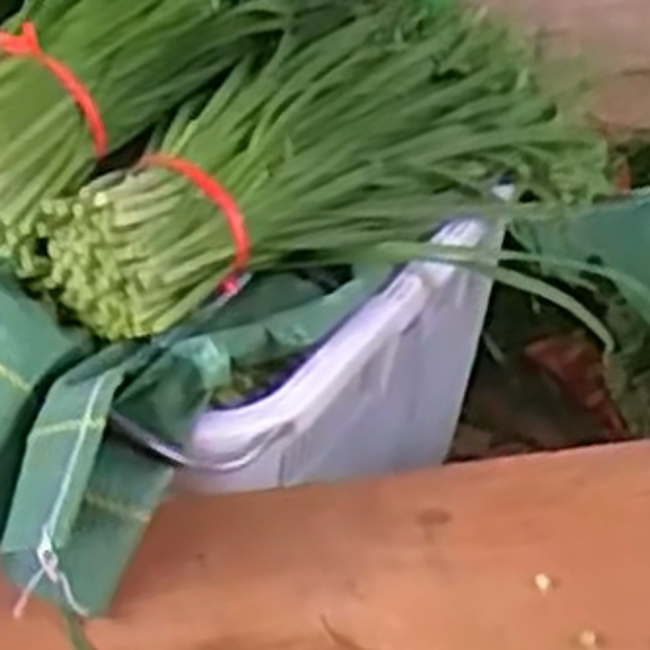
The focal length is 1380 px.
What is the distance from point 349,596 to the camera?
0.759 meters

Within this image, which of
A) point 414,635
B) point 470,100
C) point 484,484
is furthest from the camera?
point 470,100

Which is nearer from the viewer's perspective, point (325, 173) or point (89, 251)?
point (89, 251)

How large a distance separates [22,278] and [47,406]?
9.9 centimetres

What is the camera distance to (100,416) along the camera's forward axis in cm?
72.1

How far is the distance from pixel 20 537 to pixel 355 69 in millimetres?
404

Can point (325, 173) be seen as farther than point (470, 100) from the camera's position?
No

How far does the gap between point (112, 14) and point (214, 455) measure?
0.295 m

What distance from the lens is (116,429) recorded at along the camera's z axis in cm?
75.3

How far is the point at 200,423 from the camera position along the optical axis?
75.2 cm

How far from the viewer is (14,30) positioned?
33.69 inches

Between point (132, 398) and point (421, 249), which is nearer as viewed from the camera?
point (132, 398)

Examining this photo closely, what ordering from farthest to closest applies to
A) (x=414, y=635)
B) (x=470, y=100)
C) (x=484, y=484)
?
(x=470, y=100)
(x=484, y=484)
(x=414, y=635)

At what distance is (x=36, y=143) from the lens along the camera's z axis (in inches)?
31.50

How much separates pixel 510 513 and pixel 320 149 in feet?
0.826

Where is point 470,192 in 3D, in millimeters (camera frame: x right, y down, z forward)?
(96, -86, 918)

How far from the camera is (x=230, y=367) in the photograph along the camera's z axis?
79.4cm

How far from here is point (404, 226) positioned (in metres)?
0.890

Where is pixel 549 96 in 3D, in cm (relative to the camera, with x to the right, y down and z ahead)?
(15.5, -15.6, 97.3)

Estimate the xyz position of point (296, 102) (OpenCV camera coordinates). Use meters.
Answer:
(-0.018, -0.138, 0.883)

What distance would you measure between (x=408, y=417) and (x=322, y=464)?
123mm

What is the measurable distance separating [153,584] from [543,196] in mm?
385

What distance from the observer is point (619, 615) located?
769 mm
